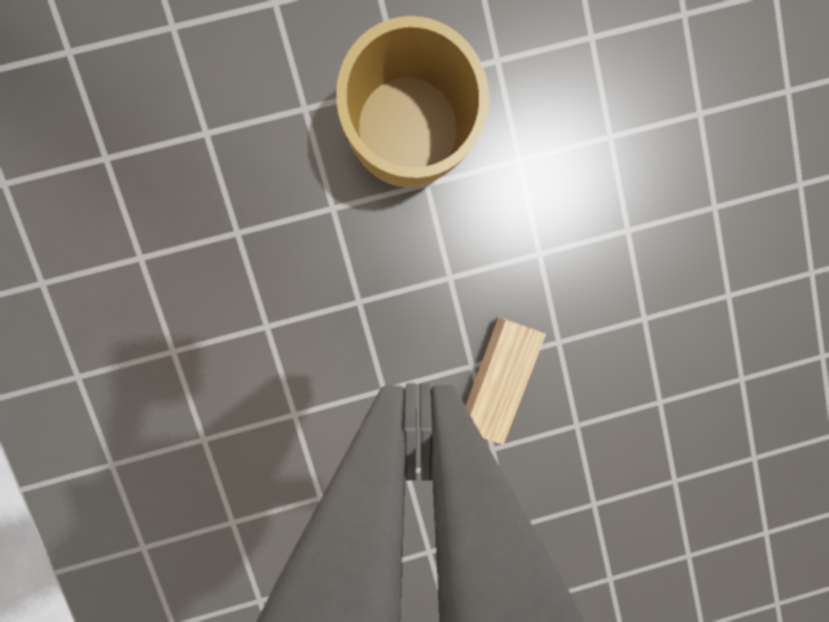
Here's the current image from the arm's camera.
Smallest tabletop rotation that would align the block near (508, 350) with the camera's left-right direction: 71°
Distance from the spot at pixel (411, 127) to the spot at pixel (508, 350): 128 millimeters
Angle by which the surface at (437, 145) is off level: 0°
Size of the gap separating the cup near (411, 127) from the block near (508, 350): 81 millimeters
